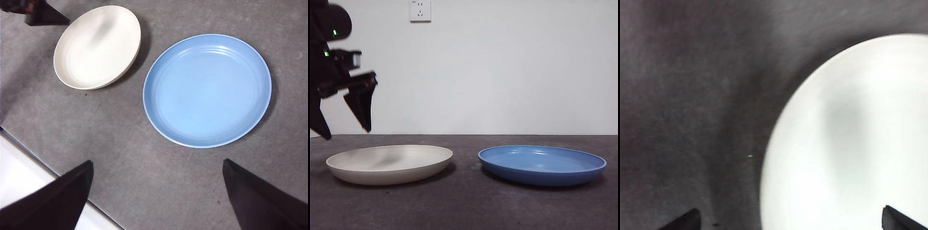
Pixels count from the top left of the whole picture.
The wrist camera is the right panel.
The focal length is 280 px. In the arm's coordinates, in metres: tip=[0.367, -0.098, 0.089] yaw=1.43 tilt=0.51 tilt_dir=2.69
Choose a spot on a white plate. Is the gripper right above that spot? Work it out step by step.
White plate: at (882, 153)
Where the gripper would land: (781, 206)
Offset right in the image ≈ 0.072 m
Offset up in the image ≈ 0.034 m
Image right, in the arm's axes = (cos(yaw), sin(yaw)) = (cos(1.43), sin(1.43)) = (0.140, 0.990)
Image up, in the arm's axes = (-sin(yaw), cos(yaw)) = (-0.990, 0.140)
Move = offset right * image right + offset up * image up = 0.072 * (0.140, 0.990) + 0.034 * (-0.990, 0.140) = (-0.024, 0.076) m
Goal = tip + move = (0.367, -0.098) + (-0.024, 0.076) = (0.343, -0.022) m
Length of the move = sqrt((-0.024)^2 + 0.076^2) = 0.080 m
Lined up (within 0.02 m)? 0.080 >= 0.02, so no
